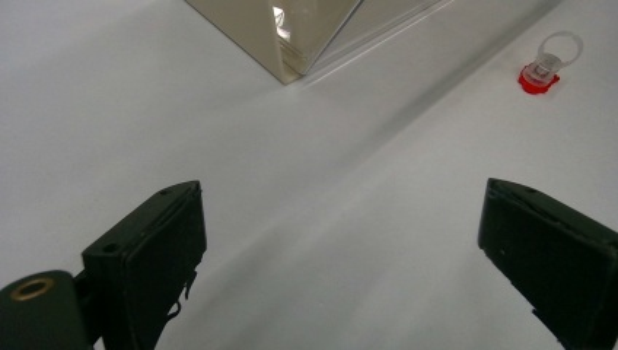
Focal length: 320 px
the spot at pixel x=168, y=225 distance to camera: 0.073 meters
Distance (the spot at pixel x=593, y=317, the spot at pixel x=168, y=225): 0.085 meters
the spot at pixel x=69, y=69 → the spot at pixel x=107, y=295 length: 0.182 meters
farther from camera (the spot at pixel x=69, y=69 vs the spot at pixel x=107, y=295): The spot at pixel x=69, y=69
